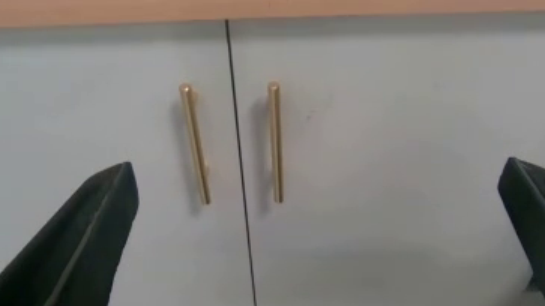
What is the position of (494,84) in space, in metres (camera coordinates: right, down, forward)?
(0.202, -0.062, 0.447)

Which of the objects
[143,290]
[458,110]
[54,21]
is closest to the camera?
[54,21]

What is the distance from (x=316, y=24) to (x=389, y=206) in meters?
0.23

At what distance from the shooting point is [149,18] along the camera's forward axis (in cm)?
40.0

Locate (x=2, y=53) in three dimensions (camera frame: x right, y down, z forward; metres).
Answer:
(-0.228, -0.084, 0.428)

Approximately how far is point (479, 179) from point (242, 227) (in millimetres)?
267

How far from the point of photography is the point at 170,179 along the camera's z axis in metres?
0.52

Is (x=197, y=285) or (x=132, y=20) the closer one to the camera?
(x=132, y=20)

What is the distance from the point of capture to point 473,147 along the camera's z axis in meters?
0.49

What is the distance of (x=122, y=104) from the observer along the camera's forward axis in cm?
45.7

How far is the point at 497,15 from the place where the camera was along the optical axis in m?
0.40

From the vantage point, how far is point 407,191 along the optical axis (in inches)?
20.87

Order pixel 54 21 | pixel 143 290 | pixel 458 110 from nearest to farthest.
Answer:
pixel 54 21 < pixel 458 110 < pixel 143 290

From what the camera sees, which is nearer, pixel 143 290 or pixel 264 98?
pixel 264 98

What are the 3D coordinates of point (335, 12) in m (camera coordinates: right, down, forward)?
(0.049, -0.109, 0.394)

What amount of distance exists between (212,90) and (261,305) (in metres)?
0.34

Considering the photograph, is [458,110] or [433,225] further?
[433,225]

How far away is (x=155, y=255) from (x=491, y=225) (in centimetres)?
40.6

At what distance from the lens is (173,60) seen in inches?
16.91

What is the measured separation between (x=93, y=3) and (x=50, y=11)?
0.116 feet

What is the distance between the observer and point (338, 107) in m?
0.46

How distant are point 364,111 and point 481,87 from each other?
0.11 metres

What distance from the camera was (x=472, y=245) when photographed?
591 millimetres
